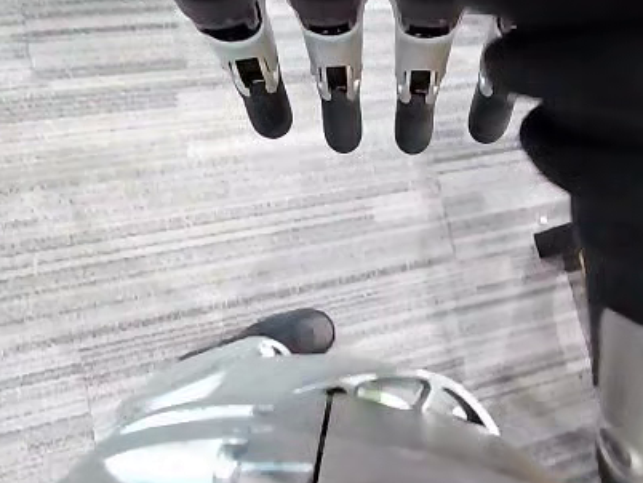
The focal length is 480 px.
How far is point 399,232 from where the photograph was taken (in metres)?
0.609

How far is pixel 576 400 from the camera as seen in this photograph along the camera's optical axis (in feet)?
1.964

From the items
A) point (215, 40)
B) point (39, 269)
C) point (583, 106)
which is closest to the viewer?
point (583, 106)

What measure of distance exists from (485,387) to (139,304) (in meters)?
0.423

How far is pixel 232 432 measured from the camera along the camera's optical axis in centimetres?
14.5

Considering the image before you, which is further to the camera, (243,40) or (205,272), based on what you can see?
(205,272)

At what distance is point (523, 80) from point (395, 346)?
1.784ft

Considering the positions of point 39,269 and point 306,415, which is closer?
point 306,415

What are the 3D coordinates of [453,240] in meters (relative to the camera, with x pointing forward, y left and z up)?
(0.615, -0.173, 0.001)

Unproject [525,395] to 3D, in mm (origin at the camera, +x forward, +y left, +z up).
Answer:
(591, -264, -200)

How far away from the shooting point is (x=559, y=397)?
1.958 feet

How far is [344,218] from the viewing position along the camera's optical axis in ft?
1.984

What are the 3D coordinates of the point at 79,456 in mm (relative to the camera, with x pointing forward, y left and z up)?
(532, 246, -223)

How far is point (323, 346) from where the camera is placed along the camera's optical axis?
0.569 metres

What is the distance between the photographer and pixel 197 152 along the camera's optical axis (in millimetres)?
600

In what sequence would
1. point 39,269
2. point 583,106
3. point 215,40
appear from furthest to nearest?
point 39,269 > point 215,40 > point 583,106

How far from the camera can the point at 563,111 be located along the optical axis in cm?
5.9

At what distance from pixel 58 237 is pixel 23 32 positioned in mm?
235

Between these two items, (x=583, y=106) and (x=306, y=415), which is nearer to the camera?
(x=583, y=106)

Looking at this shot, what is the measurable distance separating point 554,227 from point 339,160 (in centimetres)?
30.1

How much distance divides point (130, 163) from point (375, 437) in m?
0.533

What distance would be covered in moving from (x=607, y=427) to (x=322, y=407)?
91 millimetres

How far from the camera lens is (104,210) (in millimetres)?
581
